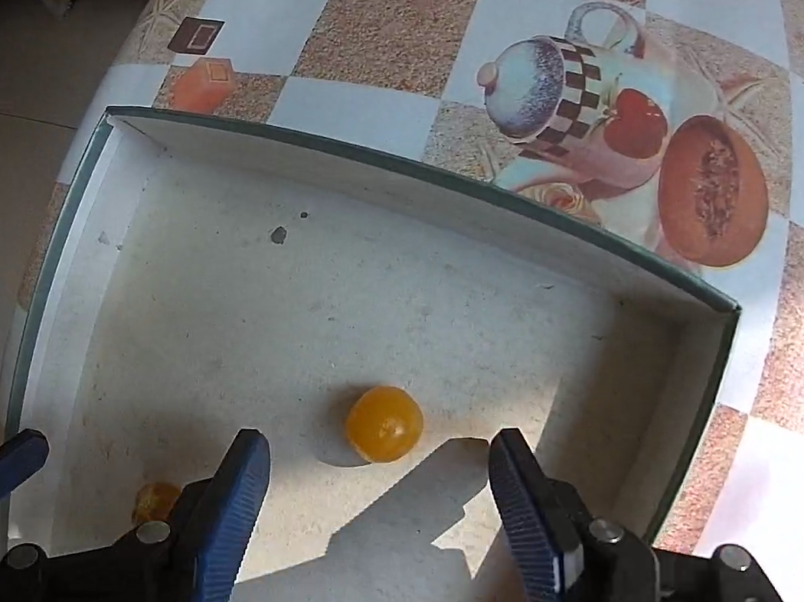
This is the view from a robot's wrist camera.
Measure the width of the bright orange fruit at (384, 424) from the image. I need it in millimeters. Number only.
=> 21
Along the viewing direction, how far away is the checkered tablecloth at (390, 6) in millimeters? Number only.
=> 154
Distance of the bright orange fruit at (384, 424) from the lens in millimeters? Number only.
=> 120
